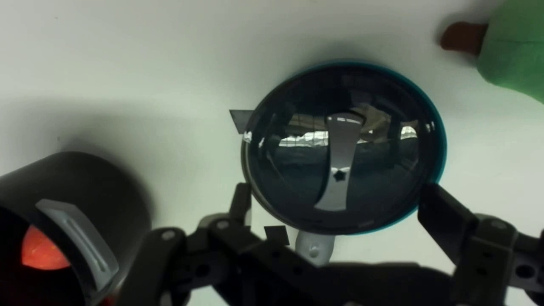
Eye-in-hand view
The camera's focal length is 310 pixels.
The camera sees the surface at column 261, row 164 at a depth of 18.8 cm.
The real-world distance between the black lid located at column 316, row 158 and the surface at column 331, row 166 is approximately 1.0 cm.
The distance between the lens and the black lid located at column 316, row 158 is 17.9 cm.
